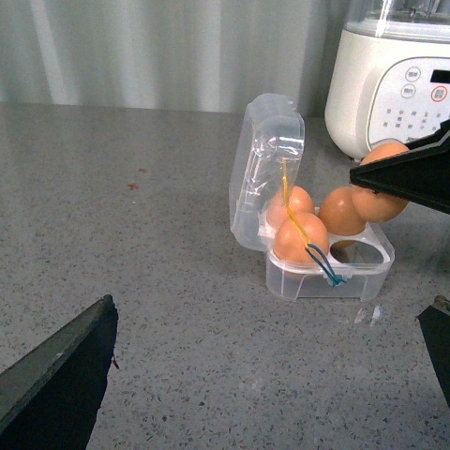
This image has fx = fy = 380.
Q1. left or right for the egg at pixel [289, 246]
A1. right

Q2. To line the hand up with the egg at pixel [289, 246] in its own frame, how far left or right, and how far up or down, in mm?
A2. 30 to the right / 76 down

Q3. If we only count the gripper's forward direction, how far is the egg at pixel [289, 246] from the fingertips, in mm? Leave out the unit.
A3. 153

